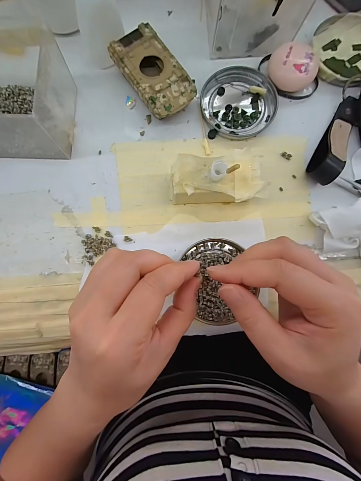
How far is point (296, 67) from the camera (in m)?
0.23
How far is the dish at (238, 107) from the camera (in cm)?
24.7
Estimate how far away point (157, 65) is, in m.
0.23
